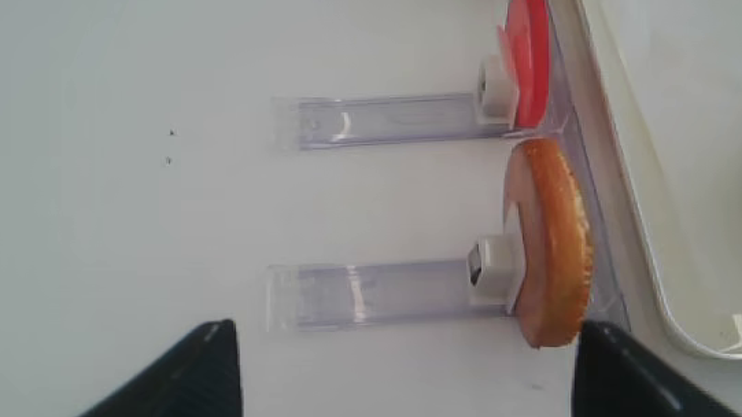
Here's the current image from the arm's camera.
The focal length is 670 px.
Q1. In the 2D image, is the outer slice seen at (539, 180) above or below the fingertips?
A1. above

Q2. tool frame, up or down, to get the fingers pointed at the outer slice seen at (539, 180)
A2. down

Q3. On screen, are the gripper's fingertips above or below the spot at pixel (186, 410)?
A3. above

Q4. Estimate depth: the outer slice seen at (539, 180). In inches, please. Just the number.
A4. 11.2

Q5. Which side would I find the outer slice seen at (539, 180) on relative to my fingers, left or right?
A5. right

